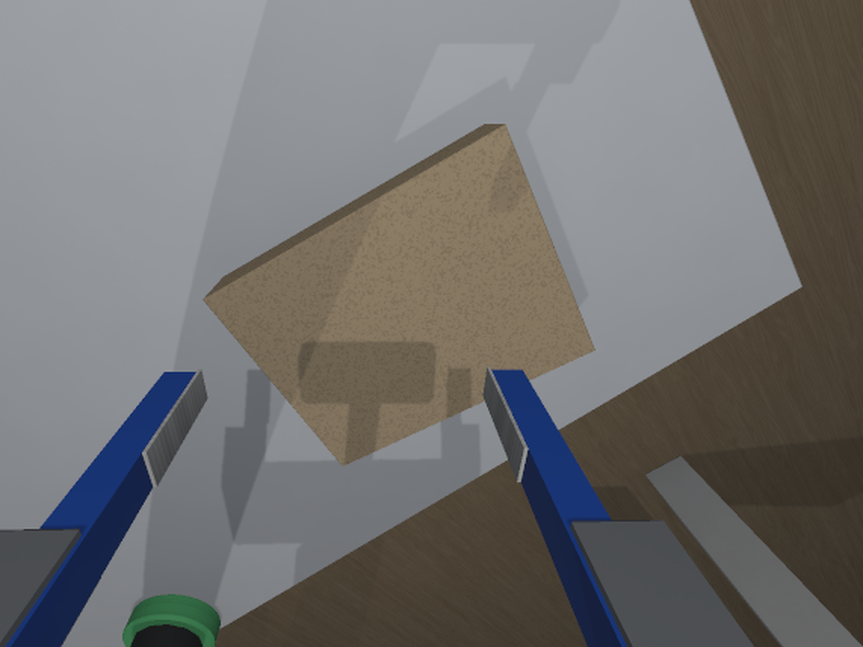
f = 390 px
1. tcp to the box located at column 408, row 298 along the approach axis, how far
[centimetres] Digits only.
8.4
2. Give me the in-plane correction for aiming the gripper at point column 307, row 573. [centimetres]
5.6 to the left and 32.3 down
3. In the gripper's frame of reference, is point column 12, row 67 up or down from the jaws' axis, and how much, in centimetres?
11.8 up
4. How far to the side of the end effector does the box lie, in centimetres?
3.2 to the right
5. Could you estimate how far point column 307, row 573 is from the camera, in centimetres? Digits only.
38.4
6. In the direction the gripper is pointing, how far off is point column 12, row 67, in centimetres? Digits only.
12.0
